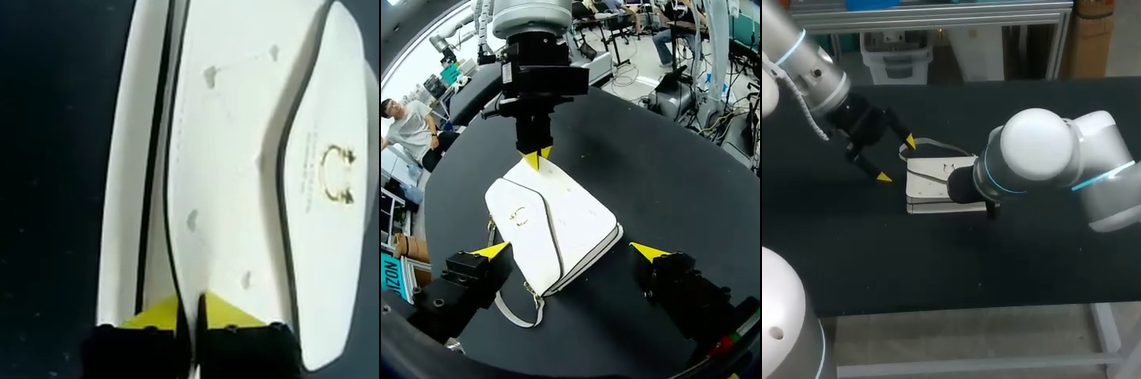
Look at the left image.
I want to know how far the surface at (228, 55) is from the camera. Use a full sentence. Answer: The range from the camera to the surface at (228, 55) is 4.3 inches.
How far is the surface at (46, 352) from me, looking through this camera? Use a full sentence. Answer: The distance from the camera to the surface at (46, 352) is 4.6 inches.
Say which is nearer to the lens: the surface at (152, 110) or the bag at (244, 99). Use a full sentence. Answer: In this photo, of the surface at (152, 110) and the bag at (244, 99), the one closer to the camera is the bag at (244, 99).
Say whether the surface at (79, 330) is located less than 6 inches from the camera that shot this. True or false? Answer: True
